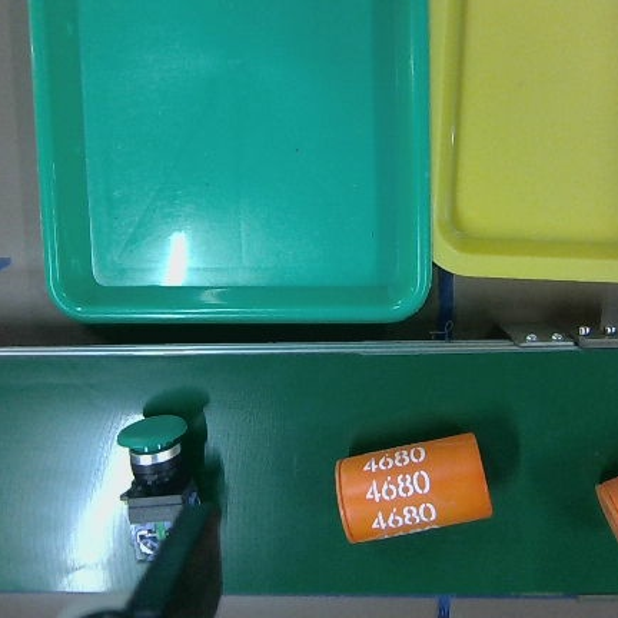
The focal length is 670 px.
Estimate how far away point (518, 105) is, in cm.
43.2
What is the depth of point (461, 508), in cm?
36.6
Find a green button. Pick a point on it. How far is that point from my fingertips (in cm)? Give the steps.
Where the fingertips would meet: at (416, 514), depth ≈ 16.0 cm
Green button: at (150, 435), depth ≈ 38.0 cm
Ahead = object depth − fingertip depth = 38.0 − 16.0 = 22.0 cm
Right of the fingertips ≈ -13.6 cm
Down from the fingertips ≈ 3.4 cm
Total distance = √(ahead² + right² + down²) = √(22.0² + (-13.6)² + 3.4²) = 26.1 cm
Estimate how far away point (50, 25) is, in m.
0.421
